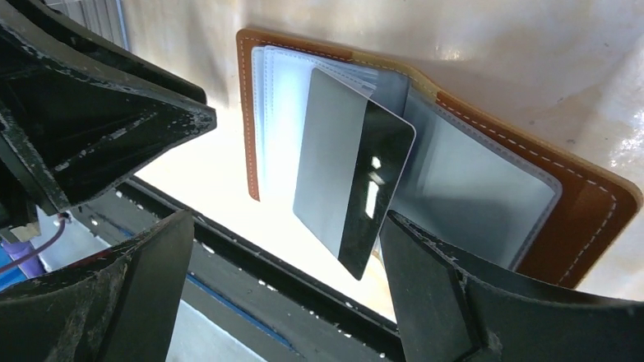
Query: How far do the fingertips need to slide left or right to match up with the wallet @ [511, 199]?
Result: Estimate: 7.4 centimeters right.
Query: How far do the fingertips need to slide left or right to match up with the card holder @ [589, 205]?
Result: Estimate: 9.8 centimeters right.
